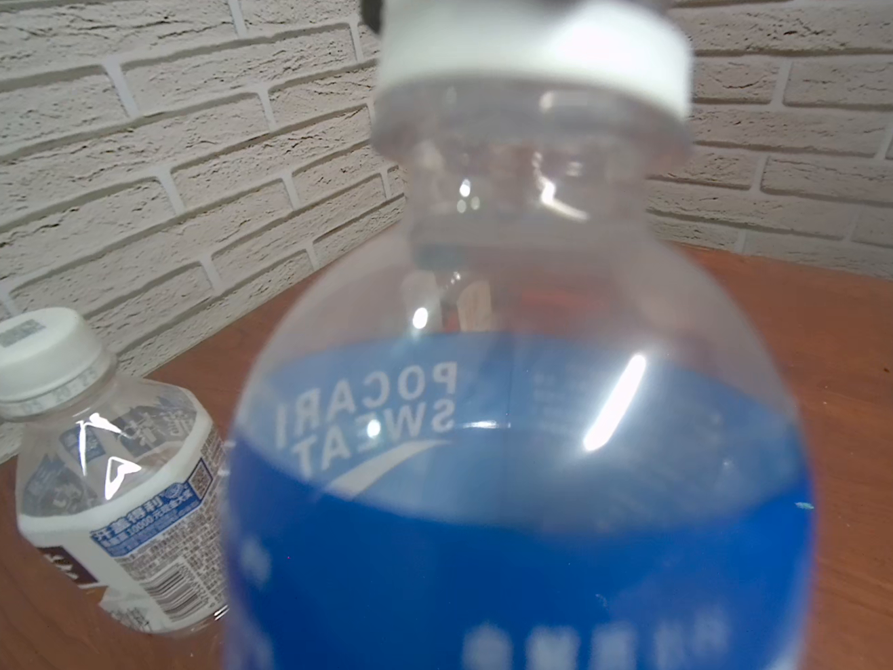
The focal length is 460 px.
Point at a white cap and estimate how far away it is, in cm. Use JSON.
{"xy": [36, 359], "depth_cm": 13.5}
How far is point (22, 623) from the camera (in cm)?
30.1
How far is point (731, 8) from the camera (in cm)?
49.9
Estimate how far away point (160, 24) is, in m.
0.459
